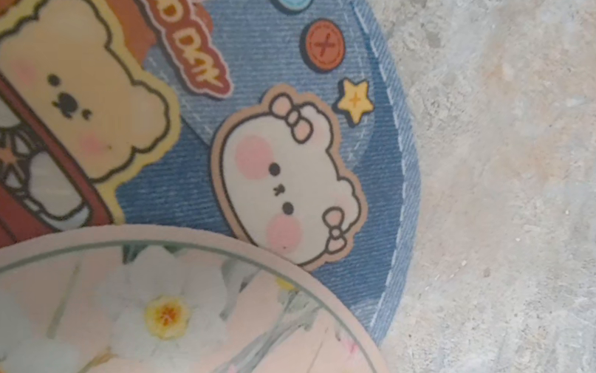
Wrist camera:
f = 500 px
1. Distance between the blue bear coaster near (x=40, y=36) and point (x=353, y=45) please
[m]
0.083 meters
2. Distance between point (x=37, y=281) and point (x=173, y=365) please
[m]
0.041 meters
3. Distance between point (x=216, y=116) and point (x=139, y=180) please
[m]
0.027 meters
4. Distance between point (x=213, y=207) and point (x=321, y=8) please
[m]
0.063 meters
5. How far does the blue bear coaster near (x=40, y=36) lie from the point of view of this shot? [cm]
13.2 centimeters
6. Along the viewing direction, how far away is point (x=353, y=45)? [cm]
15.9 centimeters
